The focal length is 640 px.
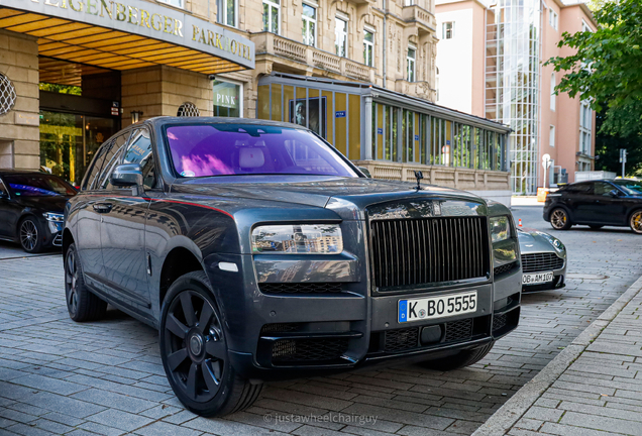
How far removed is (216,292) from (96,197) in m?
2.68

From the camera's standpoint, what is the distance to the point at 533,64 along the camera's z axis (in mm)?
57688

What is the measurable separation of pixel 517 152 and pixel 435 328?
190 ft

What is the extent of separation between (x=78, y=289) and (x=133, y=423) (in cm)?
285

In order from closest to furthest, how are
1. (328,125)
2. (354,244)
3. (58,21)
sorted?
(354,244), (58,21), (328,125)

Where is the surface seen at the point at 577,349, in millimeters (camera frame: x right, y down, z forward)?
(1902, 975, 4758)

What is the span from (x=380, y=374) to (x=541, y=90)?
60182 millimetres

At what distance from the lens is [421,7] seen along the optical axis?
35500 mm

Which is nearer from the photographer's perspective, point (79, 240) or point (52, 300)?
point (79, 240)

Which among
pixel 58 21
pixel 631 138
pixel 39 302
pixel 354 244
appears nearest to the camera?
pixel 354 244

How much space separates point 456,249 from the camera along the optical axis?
3738 mm

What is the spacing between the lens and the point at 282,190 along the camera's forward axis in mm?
3791

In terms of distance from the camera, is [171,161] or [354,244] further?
[171,161]

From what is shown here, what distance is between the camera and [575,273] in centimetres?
1023

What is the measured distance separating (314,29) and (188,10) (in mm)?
8255

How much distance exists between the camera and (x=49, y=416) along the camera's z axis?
12.2ft

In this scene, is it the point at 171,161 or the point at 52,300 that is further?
the point at 52,300

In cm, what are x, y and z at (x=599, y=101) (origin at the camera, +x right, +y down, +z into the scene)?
(700, -293, 1617)

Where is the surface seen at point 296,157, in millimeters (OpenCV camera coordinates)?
(-191, -463, 4953)

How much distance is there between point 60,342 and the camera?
215 inches

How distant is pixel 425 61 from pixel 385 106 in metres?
14.8

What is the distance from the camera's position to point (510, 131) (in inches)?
1410

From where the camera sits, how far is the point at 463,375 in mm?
4621
